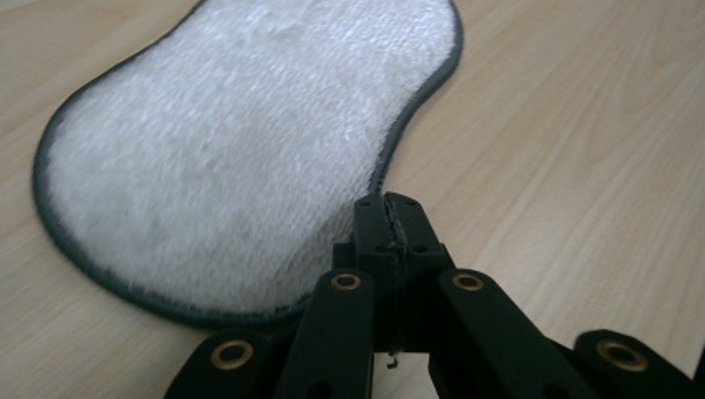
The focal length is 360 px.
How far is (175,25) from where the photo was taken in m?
0.137

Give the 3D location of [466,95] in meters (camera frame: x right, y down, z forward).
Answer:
(0.048, -0.044, 0.154)

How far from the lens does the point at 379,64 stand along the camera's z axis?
0.138 meters

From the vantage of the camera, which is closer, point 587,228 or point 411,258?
point 411,258

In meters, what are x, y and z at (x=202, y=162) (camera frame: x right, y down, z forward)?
(-0.050, -0.013, 0.120)

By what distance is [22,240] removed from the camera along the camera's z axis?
0.339 ft

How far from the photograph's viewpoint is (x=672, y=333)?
0.134 meters

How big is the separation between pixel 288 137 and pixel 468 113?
3.00 inches

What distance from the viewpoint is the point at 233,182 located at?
0.120 metres

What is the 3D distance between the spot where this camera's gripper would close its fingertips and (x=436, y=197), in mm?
31

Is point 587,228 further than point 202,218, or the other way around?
point 587,228

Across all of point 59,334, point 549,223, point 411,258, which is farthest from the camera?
point 549,223

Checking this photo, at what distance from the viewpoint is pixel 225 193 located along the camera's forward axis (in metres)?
0.119

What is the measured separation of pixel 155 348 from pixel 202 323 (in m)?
0.014

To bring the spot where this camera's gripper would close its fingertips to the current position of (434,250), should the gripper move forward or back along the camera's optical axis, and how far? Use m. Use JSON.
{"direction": "back", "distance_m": 0.035}

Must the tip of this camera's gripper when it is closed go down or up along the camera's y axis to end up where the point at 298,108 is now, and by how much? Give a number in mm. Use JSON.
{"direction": "up", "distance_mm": 39}

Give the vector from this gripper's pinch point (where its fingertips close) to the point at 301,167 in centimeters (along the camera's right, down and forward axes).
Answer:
(-2.7, -1.9, 1.1)

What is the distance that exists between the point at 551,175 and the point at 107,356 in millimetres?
166

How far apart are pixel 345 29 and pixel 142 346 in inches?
4.98

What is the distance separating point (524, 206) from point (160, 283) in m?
0.130

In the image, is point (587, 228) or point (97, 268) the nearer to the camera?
point (97, 268)

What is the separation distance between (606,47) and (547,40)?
0.034m

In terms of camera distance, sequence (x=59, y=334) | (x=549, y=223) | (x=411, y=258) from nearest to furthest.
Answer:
(x=411, y=258) → (x=59, y=334) → (x=549, y=223)

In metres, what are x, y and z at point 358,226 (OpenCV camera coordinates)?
(0.001, 0.007, 0.088)

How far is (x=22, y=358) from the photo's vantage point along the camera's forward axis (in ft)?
0.310

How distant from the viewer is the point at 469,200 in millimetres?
136

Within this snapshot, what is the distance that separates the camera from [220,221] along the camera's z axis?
11.6 centimetres
